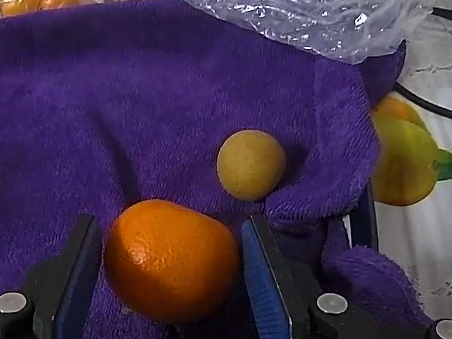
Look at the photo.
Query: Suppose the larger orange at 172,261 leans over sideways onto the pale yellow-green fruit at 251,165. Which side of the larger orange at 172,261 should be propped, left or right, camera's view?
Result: Right.
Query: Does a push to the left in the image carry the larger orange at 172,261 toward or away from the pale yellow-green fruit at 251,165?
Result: Away from.
